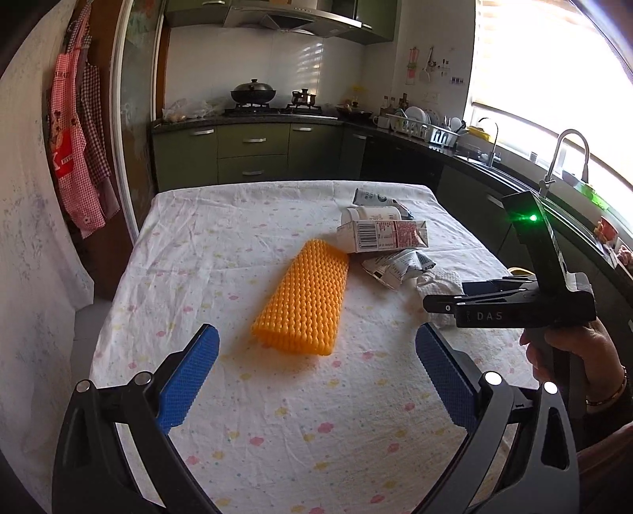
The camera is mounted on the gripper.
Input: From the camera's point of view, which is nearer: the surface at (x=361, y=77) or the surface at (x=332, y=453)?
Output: the surface at (x=332, y=453)
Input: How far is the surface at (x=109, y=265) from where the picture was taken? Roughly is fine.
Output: 85 centimetres
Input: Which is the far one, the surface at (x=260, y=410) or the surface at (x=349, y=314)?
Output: the surface at (x=349, y=314)
